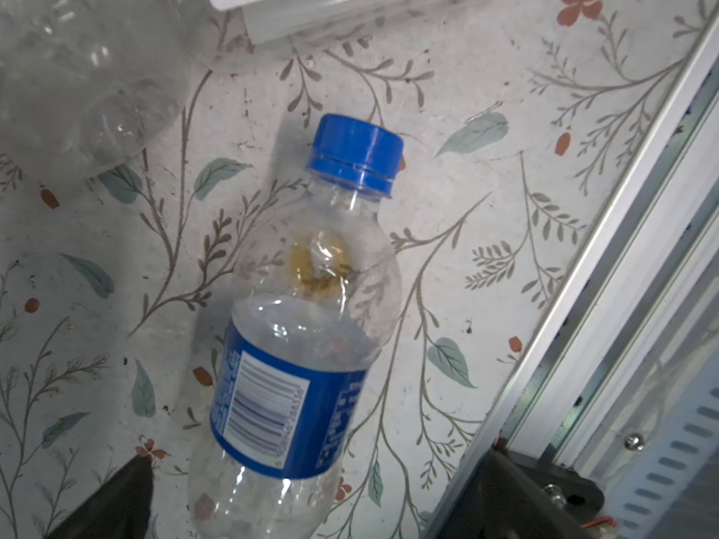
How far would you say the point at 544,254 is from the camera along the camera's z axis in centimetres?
17.7

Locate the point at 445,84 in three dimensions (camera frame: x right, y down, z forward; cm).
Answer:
(3.4, -7.0, 15.0)

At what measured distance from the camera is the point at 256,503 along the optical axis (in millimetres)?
118

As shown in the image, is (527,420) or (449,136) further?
(527,420)

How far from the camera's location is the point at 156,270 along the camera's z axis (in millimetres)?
151

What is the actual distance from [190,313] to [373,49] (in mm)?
134

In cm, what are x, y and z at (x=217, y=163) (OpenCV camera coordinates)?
(-6.1, -4.2, 14.4)

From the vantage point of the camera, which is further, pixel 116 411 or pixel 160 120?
pixel 116 411

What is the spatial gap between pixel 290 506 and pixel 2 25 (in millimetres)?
153

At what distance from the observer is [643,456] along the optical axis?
21.7 cm

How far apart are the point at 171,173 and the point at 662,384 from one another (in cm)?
26.3

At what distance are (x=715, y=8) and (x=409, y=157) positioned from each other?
5.01 inches

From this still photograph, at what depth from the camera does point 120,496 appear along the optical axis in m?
0.072

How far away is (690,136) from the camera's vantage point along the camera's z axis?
17.2cm

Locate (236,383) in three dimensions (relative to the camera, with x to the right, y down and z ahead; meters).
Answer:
(-0.041, 0.036, 0.112)

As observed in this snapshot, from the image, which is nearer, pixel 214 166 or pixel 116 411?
pixel 214 166

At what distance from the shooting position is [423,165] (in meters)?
0.157

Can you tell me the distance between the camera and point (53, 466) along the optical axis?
0.170 metres

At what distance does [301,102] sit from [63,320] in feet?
0.481

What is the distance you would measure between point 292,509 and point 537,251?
5.83 inches

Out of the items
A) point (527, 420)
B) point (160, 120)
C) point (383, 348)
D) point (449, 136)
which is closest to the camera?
point (160, 120)

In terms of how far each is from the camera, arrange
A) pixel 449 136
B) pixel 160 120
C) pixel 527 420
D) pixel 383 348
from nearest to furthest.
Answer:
pixel 160 120
pixel 449 136
pixel 383 348
pixel 527 420

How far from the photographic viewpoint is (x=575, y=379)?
7.86 inches
